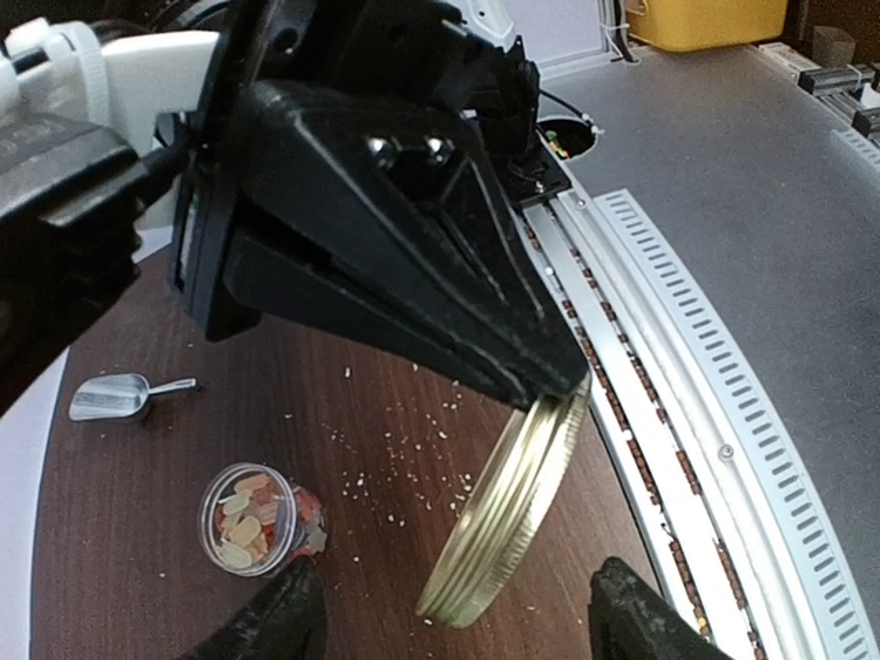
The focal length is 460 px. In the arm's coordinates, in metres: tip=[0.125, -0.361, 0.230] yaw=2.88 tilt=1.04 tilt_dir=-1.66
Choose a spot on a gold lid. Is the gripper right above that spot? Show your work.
Gold lid: at (517, 484)
Where the gripper would land: (457, 584)
Error right in the picture ≈ 0.017 m
Error up in the picture ≈ 0.019 m
Picture right, in the arm's axes = (cos(yaw), sin(yaw)) = (cos(2.88), sin(2.88)) = (-0.966, 0.259)
Picture up, in the arm's axes = (-sin(yaw), cos(yaw)) = (-0.259, -0.966)
Move = error right * picture right + error up * picture up = 0.017 * (-0.966, 0.259) + 0.019 * (-0.259, -0.966) = (-0.021, -0.014) m
Goal = tip + move = (0.125, -0.361) + (-0.021, -0.014) = (0.104, -0.375) m
Distance to move = sqrt((-0.021)^2 + (-0.014)^2) = 0.025 m
Lined up (within 0.02 m)? 0.025 >= 0.02, so no
